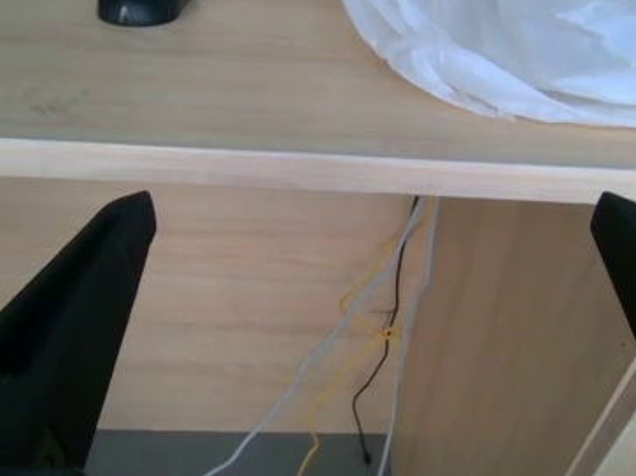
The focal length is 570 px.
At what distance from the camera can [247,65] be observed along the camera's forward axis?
29.1cm

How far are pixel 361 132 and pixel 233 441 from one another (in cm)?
90.3

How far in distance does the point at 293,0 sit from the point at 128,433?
915 mm

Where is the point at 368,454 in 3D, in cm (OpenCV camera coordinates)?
(9.0, 38.4, 101.1)

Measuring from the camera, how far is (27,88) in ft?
0.853

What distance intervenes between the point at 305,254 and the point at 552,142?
1.849 ft

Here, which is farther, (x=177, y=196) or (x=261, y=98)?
(x=177, y=196)

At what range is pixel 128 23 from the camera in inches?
12.76

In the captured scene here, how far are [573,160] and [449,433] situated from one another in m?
0.513

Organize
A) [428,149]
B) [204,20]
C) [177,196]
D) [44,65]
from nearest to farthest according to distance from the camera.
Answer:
1. [428,149]
2. [44,65]
3. [204,20]
4. [177,196]

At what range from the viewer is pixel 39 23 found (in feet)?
1.056

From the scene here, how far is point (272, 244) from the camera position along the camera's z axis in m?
0.783

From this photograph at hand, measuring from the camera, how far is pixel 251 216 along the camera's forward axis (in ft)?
2.475

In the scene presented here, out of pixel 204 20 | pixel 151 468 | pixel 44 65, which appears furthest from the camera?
pixel 151 468

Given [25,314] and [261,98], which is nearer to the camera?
[25,314]

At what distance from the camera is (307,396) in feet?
3.192

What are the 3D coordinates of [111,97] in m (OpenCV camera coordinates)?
(-0.093, -0.063, 0.257)

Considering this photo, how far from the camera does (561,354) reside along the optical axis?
15.77 inches

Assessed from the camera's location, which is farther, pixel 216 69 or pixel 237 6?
pixel 237 6

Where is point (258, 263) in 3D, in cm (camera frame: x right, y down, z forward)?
(-8.4, 3.6, 80.7)

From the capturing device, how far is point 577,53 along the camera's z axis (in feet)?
0.734

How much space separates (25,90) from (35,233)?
550mm

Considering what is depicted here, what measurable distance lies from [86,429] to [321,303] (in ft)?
2.496
